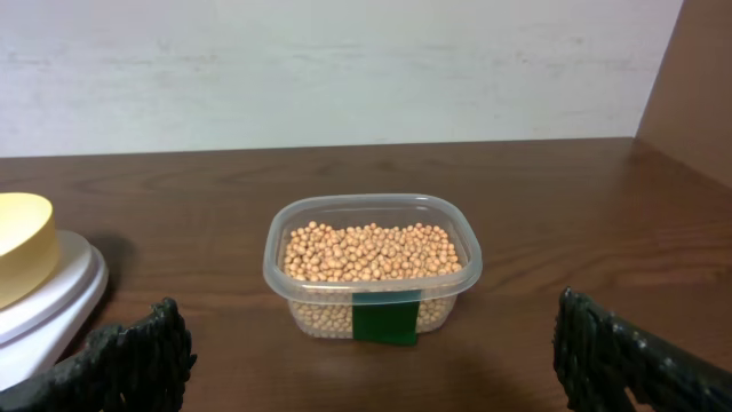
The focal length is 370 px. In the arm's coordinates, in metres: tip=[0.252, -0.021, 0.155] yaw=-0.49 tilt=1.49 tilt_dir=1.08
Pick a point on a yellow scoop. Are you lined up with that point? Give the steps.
Yellow scoop: at (29, 244)
Going straight down, the gripper lands: below the image
Offset right in the image: about -0.240 m
Offset up in the image: about 0.148 m
Image right, in the arm's axes = (cos(yaw), sin(yaw)) = (cos(-0.49), sin(-0.49)) = (0.882, -0.471)
Image up, in the arm's axes = (-sin(yaw), cos(yaw)) = (0.471, 0.882)
Move = offset right * image right + offset up * image up = -0.240 * (0.882, -0.471) + 0.148 * (0.471, 0.882) = (-0.142, 0.244) m
Target = tip + move = (0.252, -0.021) + (-0.142, 0.244) = (0.110, 0.223) m
Distance to move = sqrt((-0.142)^2 + 0.244^2) = 0.282 m
Lined up (within 0.02 m)? 0.282 >= 0.02, so no
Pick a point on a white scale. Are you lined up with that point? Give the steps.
White scale: at (41, 321)
Going straight down, the gripper lands: below the image
Offset right in the image: about -0.235 m
Offset up in the image: about 0.125 m
Image right, in the arm's axes = (cos(yaw), sin(yaw)) = (cos(-0.49), sin(-0.49)) = (0.882, -0.471)
Image up, in the arm's axes = (-sin(yaw), cos(yaw)) = (0.471, 0.882)
Move = offset right * image right + offset up * image up = -0.235 * (0.882, -0.471) + 0.125 * (0.471, 0.882) = (-0.148, 0.221) m
Target = tip + move = (0.252, -0.021) + (-0.148, 0.221) = (0.104, 0.200) m
Distance to move = sqrt((-0.148)^2 + 0.221^2) = 0.266 m
Lined up (within 0.02 m)? 0.266 >= 0.02, so no
